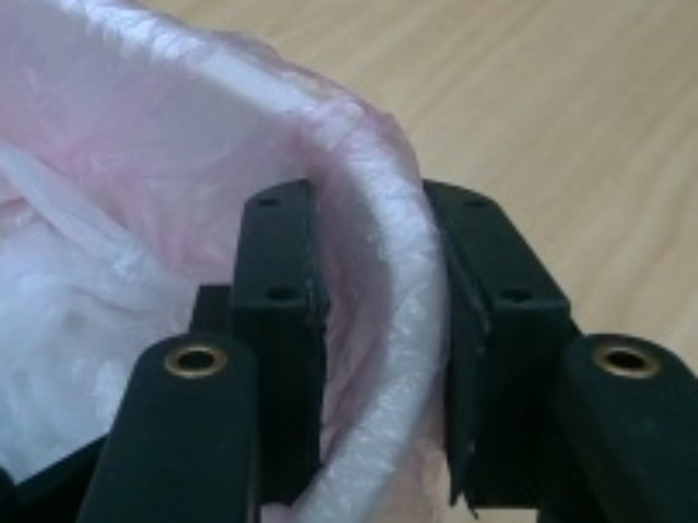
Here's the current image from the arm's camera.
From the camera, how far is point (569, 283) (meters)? 0.271m
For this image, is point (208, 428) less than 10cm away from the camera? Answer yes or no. yes
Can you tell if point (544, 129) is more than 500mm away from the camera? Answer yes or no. no
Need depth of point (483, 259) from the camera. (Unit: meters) 0.088m
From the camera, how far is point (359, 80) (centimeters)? 32.1cm
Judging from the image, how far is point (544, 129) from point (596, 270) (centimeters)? 6.8cm
